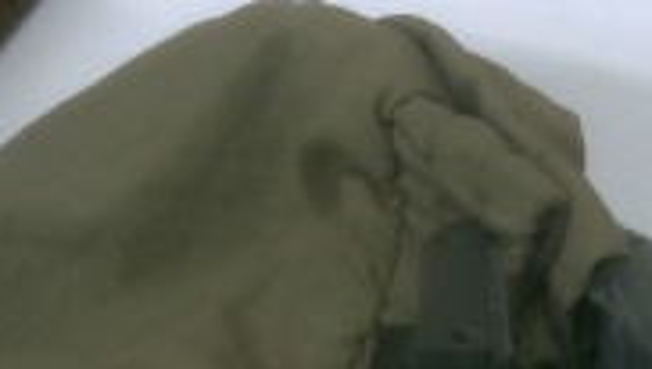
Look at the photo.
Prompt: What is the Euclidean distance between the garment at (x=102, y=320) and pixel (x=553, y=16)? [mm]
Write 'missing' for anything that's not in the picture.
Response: approx. 175 mm

